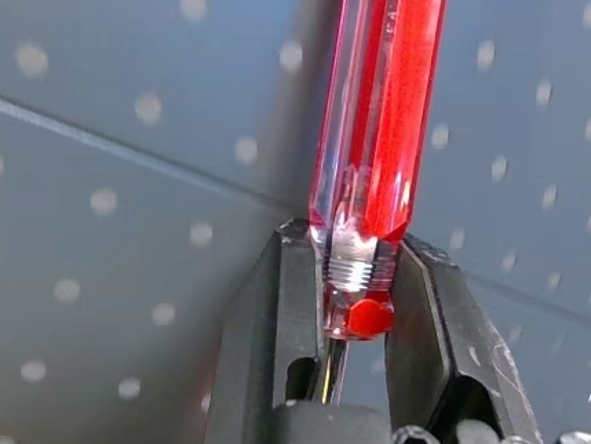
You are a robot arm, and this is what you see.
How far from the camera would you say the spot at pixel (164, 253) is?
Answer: 13 cm
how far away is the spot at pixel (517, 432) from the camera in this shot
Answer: 7 cm
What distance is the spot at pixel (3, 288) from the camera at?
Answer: 13 cm
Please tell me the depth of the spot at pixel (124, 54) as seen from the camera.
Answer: 12 cm
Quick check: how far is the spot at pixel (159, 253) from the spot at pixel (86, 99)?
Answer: 4 cm
